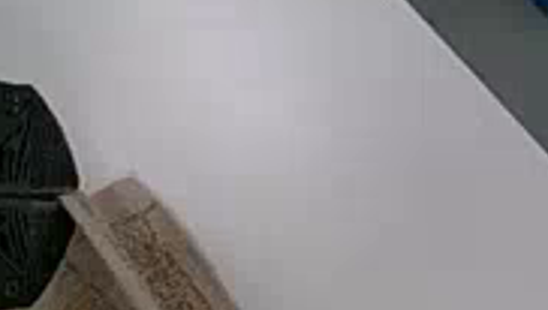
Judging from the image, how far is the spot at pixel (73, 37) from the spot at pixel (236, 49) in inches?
2.7 in
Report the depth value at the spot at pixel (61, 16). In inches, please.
11.0 in
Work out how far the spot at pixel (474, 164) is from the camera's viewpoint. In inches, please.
12.1 in
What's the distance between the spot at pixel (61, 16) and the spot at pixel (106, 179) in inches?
3.0 in
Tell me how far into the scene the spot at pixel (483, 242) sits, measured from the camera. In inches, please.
11.3 in
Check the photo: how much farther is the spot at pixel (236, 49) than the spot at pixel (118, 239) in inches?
2.4 in
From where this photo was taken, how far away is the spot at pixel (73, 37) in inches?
10.8 in
